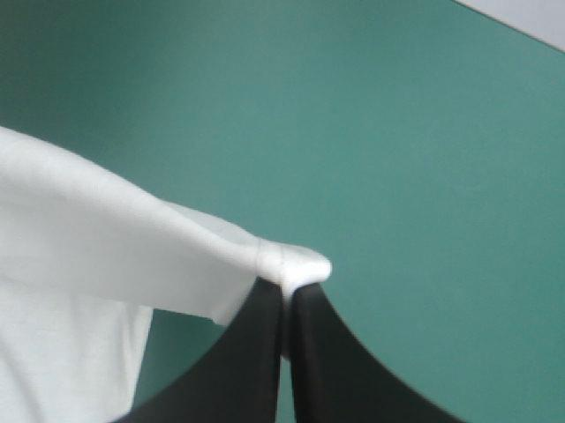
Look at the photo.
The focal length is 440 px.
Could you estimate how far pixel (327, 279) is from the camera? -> about 28.4 centimeters
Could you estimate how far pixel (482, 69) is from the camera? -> about 34.1 centimeters
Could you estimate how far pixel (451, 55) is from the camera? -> about 33.8 centimeters
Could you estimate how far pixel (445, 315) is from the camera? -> about 29.4 centimeters
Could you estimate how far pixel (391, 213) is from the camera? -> about 30.2 centimeters
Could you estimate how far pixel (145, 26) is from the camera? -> about 29.3 centimeters
